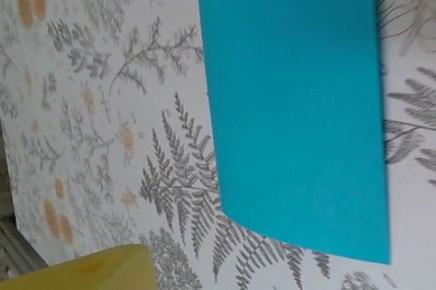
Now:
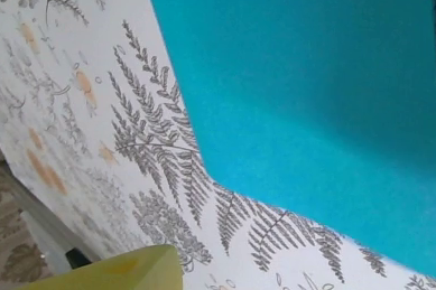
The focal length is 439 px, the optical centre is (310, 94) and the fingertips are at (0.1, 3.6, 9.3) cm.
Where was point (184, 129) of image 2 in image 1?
[203, 172]
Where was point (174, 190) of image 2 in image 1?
[182, 226]
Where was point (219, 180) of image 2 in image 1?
[222, 211]
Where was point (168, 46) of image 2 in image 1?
[211, 107]
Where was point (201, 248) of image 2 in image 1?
[194, 279]
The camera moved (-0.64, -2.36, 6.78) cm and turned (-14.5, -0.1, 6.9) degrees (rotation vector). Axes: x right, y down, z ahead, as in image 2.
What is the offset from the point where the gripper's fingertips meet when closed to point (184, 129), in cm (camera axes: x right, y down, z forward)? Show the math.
Match in image 1: (203, 172)
Lens distortion: small
Corrected for the turn = (203, 172) rotated by (14.5, 0.1, -6.9) degrees = (209, 72)
Shift in y = 72 - 129 = -57 px
Pixels from centre = 72 - 94 = -22 px
Depth = (focal length * move down - pixels from centre * move ahead) / shift = (439 * (-2.36) - (-22) * 6.78) / (-57) = (-1036.04 - (-149.16)) / (-57) = -886.88 / (-57) = 15.6 cm
Right of the camera = (x - centre x) * depth / focal length = (184 - 310) * 15.6 / 439 = -4.5 cm
Down from the camera = (y - centre y) * depth / focal length = (129 - 94) * 15.6 / 439 = 1.2 cm
From the fingertips = (right, down, depth) - fingertips = (-4.5, 1.2, 15.6) - (0.1, 3.6, 9.3) = (-4.6, -2.4, 6.3) cm
Would closing now pinch that exact spot? no
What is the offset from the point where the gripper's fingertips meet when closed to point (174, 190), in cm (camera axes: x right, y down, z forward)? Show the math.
Match in image 1: (182, 226)
Lens distortion: small
Corrected for the turn = (182, 226) rotated by (14.5, 0.1, -6.9) degrees = (198, 125)
Shift in y = 125 - 190 = -65 px
Pixels from centre = 125 - 94 = 31 px
Depth = (focal length * move down - pixels from centre * move ahead) / shift = (439 * (-2.36) - 31 * 6.78) / (-65) = (-1036.04 - 210.18) / (-65) = -1246.22 / (-65) = 19.2 cm
Right of the camera = (x - centre x) * depth / focal length = (174 - 310) * 19.2 / 439 = -5.9 cm
Down from the camera = (y - centre y) * depth / focal length = (190 - 94) * 19.2 / 439 = 4.2 cm
From the fingertips = (right, down, depth) - fingertips = (-5.9, 4.2, 19.2) - (0.1, 3.6, 9.3) = (-6.0, 0.6, 9.9) cm
Would closing now pinch that exact spot? no
